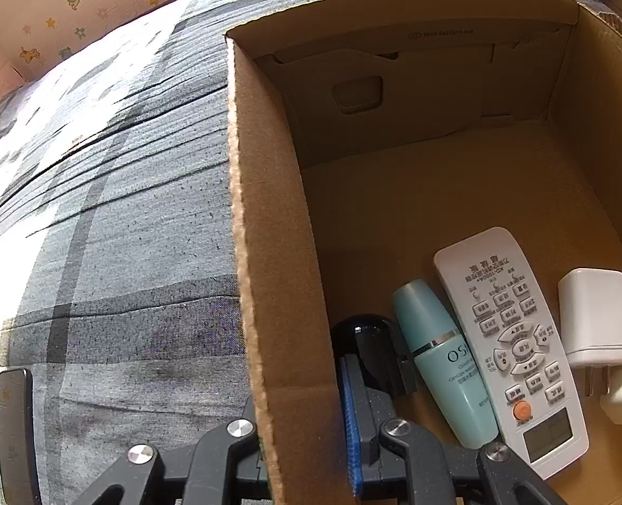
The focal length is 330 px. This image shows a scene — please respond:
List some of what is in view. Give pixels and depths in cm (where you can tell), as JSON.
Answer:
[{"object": "cardboard box", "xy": [268, 254], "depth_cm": 8.8}, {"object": "black phone", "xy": [18, 445]}, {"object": "white remote", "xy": [512, 344], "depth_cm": 12.9}, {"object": "white charger", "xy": [595, 315], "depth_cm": 11.5}, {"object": "teal bottle", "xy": [443, 360], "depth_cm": 13.3}]

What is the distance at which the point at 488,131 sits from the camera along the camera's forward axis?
20.6 cm

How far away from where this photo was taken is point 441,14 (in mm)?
131

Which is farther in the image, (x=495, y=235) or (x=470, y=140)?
(x=470, y=140)

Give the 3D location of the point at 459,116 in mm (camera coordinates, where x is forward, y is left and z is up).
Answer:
(197, -101, 97)

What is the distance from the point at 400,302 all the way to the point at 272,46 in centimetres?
14.4

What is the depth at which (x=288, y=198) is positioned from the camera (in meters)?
0.12

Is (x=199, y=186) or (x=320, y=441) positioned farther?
(x=199, y=186)

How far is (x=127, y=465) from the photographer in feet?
0.19

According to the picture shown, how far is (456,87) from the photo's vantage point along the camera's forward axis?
0.18 meters

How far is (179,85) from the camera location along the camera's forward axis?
0.37 metres

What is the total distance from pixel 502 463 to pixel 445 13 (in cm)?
19.7

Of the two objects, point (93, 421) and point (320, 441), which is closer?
point (320, 441)

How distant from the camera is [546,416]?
0.369ft

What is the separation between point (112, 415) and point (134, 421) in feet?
0.07

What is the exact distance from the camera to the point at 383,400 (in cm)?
9.4

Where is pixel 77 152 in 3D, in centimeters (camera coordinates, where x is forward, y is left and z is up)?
(36.3, 33.0, 15.0)

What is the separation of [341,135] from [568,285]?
0.538ft
